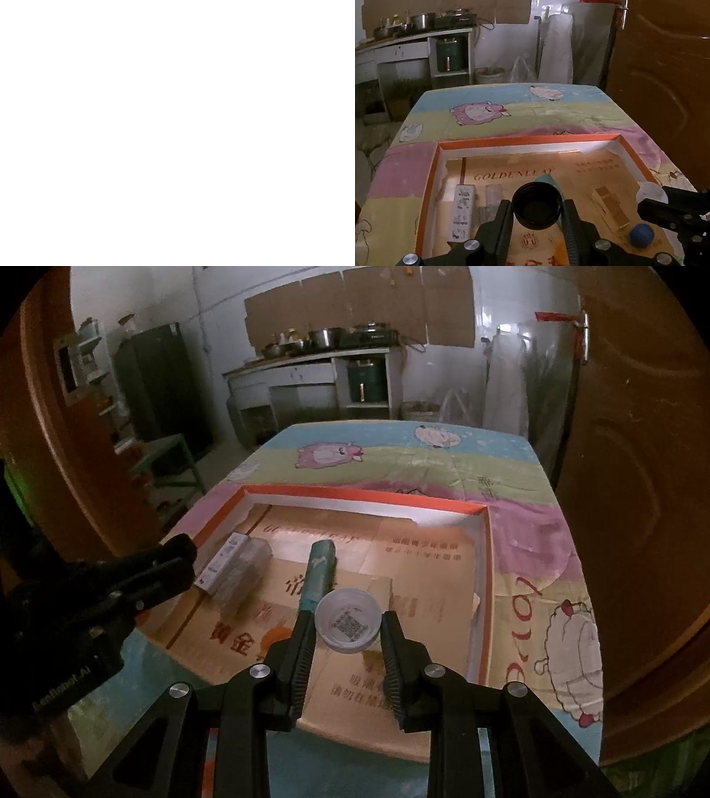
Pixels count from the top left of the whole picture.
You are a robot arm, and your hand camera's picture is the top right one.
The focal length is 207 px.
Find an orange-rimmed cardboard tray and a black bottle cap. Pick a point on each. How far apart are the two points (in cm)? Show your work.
Orange-rimmed cardboard tray: pixel (526, 140), depth: about 30.7 cm
Black bottle cap: pixel (537, 205), depth: about 12.9 cm
Gap in the image plane: about 5.5 cm
Depth gap = 30.7 - 12.9 = 17.8 cm
Straight-line distance = sqrt(gap in the image plane^2 + depth gap^2) = sqrt(5.5^2 + 17.8^2) = 18.6 cm
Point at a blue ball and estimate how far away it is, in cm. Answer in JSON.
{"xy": [642, 234], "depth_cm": 20.5}
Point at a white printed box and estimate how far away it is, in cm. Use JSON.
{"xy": [462, 211], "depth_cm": 21.3}
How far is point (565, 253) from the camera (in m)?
0.189
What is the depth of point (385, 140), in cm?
94.6
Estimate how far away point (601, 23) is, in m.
1.116
